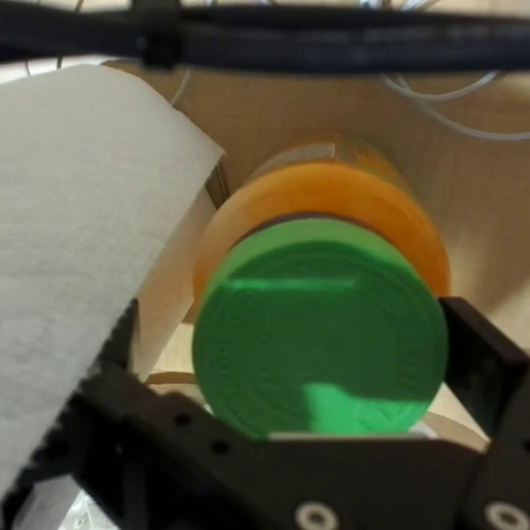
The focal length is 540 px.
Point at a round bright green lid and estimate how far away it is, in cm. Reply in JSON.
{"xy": [322, 337], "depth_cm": 14.7}
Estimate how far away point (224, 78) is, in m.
0.317
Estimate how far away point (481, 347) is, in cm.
13.4
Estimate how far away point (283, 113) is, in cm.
31.5
